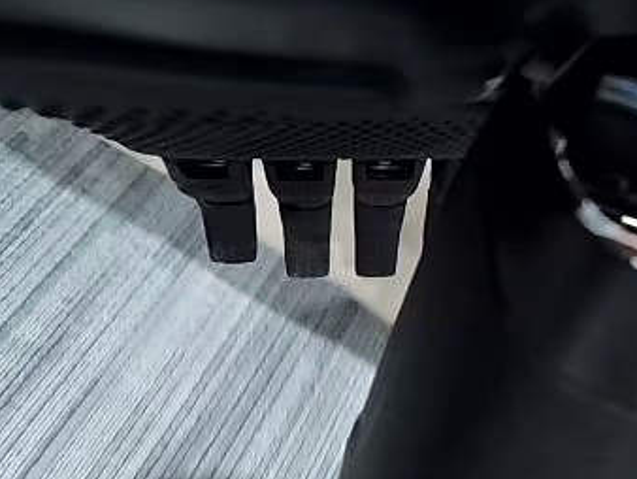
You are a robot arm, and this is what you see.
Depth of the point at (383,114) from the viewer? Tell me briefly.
About 7.1 centimeters.
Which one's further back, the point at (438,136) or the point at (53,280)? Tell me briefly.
The point at (53,280), by depth.
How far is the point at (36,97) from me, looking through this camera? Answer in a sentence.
The depth is 6.7 centimeters.
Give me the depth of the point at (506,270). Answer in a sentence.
It's about 6.4 centimeters away.
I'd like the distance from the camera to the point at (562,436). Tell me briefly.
6.4 centimeters or so.
